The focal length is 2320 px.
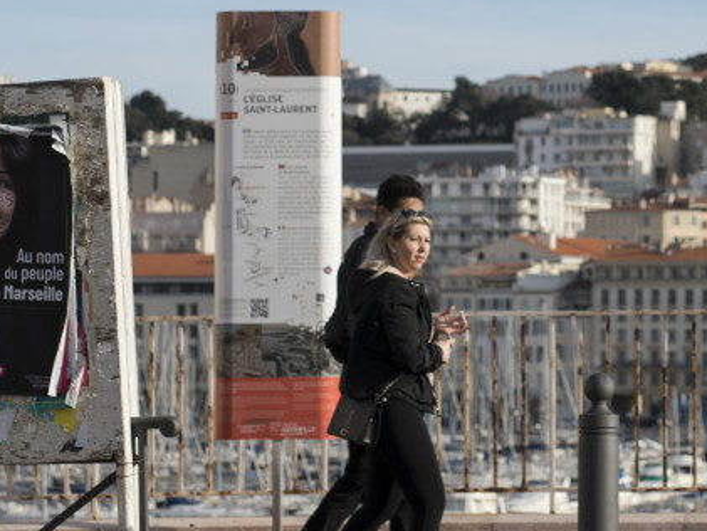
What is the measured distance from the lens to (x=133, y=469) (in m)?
6.69

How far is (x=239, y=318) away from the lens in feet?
34.4

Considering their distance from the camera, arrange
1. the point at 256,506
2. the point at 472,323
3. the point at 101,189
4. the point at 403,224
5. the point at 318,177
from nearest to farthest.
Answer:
the point at 101,189 < the point at 403,224 < the point at 318,177 < the point at 472,323 < the point at 256,506

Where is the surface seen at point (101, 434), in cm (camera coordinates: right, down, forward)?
(-71, 47, 665)

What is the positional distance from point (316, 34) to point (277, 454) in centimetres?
198

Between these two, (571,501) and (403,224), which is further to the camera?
(571,501)

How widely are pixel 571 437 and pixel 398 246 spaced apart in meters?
12.6

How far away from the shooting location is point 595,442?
6352 millimetres

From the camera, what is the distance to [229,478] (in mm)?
29672

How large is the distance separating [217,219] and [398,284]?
2.34 m

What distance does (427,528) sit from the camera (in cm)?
828

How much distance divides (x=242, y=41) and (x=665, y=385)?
2.76 m

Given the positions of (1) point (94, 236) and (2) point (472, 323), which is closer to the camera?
(1) point (94, 236)

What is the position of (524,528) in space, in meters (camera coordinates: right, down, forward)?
(0.82, 1.26, 11.11)

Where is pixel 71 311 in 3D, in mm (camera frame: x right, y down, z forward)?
(-790, 128, 6635)

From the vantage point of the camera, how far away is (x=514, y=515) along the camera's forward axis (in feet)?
37.0

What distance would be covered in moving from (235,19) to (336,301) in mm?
1826

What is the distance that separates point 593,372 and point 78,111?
1625 millimetres

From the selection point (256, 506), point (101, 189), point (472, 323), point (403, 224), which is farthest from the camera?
point (256, 506)

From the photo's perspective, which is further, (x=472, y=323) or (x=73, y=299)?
(x=472, y=323)

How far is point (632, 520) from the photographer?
11.3m

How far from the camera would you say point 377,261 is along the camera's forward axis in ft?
27.6

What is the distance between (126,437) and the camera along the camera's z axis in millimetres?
6624
